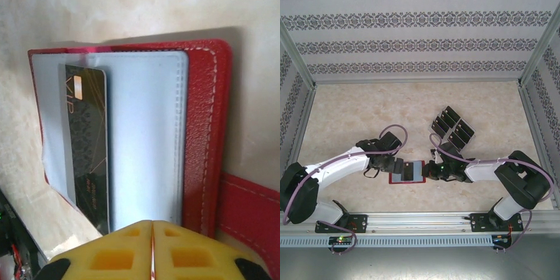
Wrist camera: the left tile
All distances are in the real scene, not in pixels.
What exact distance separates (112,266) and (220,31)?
77 mm

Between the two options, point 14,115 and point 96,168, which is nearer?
point 96,168

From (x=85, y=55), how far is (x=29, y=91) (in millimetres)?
124

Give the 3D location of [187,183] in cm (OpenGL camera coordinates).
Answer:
(1.7, -1.5, -8.7)

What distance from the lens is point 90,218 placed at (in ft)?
0.472

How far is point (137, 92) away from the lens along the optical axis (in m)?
0.093

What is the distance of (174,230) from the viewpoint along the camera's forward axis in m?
0.080

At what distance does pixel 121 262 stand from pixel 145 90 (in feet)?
0.188

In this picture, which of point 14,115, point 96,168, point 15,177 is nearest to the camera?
point 96,168

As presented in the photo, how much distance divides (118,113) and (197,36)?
0.143 ft

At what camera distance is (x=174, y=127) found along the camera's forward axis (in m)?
0.085

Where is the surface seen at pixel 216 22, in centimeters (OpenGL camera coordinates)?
(2.3, 3.6, -7.3)

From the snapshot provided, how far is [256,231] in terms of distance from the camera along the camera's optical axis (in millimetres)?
74

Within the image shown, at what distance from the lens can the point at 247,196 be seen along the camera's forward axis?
0.243 ft

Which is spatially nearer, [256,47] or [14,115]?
[256,47]

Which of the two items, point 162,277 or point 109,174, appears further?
point 109,174

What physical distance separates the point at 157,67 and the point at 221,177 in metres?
0.043

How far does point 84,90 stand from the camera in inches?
4.67

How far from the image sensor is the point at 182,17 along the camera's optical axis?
0.082 meters

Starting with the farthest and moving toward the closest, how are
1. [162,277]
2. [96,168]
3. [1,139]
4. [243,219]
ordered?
[1,139], [96,168], [243,219], [162,277]

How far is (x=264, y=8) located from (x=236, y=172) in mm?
47

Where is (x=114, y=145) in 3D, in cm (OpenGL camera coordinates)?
(-1.1, -0.3, -11.2)

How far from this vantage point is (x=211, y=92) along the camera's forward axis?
74mm
